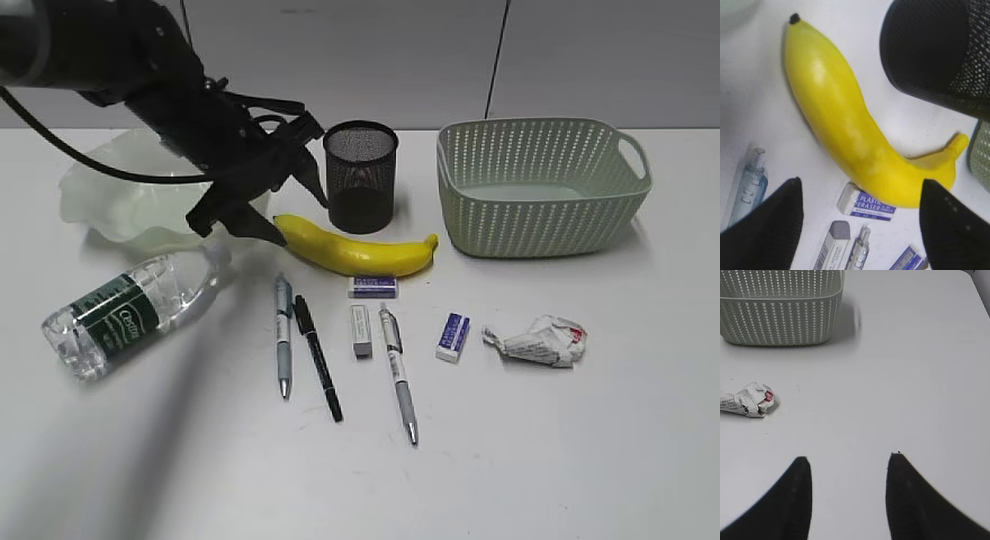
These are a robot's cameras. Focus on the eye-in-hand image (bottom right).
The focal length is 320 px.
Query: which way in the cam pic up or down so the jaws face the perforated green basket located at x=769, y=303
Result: Up
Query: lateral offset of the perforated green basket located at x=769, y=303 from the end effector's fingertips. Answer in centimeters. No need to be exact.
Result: 10cm left
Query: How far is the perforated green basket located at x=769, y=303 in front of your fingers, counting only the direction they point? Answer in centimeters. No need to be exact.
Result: 35cm
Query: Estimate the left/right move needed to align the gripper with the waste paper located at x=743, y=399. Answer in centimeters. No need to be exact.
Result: 13cm left
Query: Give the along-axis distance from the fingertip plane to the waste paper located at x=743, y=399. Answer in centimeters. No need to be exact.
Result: 28cm
